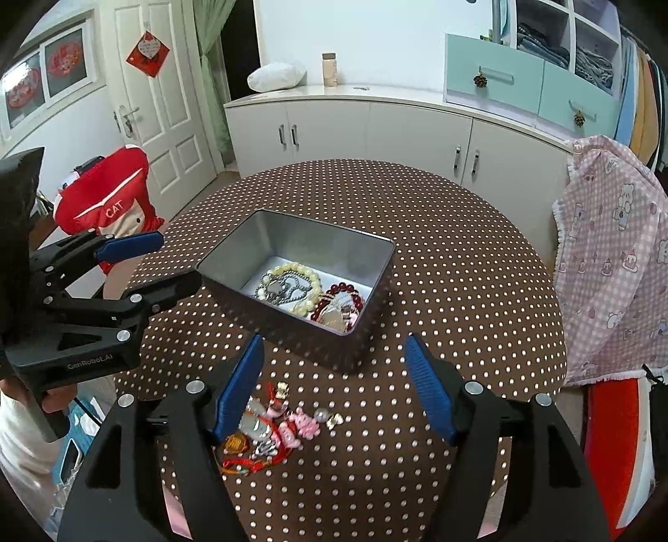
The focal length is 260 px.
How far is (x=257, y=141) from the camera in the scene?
1118 millimetres

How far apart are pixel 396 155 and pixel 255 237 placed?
832 millimetres

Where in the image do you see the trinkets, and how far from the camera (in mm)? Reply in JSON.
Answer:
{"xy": [276, 425], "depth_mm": 164}

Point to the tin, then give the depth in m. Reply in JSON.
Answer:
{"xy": [355, 288], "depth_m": 0.252}

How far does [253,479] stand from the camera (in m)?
0.136

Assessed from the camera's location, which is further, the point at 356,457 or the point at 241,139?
the point at 241,139

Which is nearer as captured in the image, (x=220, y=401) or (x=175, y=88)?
(x=220, y=401)

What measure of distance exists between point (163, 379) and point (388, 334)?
216mm

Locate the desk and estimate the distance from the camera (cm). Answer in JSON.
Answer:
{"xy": [459, 271], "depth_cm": 26.0}

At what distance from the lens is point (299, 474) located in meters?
0.141

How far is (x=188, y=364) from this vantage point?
20.3 cm

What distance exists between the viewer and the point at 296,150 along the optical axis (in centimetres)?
107.6

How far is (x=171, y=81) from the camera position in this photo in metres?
1.260

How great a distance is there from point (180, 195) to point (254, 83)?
3.661 ft

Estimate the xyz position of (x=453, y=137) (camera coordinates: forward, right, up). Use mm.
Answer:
(747, 423, 473)

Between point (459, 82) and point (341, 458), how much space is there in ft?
3.469

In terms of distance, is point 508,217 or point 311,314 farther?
point 508,217

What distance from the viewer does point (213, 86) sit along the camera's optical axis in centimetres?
167.1

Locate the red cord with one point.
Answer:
(246, 462)

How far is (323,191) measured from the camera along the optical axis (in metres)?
0.392

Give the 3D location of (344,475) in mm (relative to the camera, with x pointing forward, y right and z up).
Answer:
(139, 8, -142)
